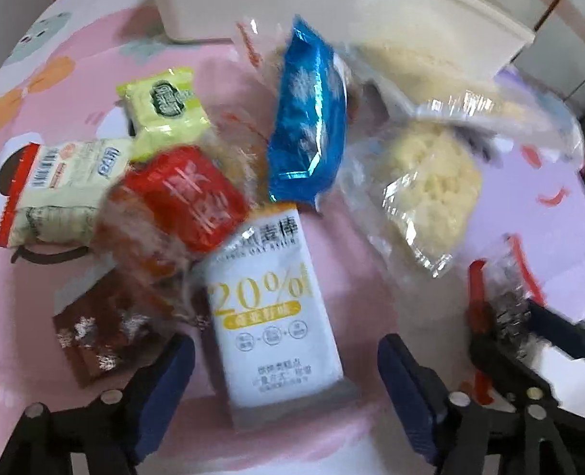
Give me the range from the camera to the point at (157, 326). 4.2 inches.
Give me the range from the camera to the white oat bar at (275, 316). 4.3 inches.
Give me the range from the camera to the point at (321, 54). 4.1 inches.
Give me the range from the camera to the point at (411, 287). 5.5 inches.
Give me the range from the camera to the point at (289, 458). 4.1 inches.
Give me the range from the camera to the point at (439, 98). 5.1 inches.
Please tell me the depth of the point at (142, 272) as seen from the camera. 3.6 inches.
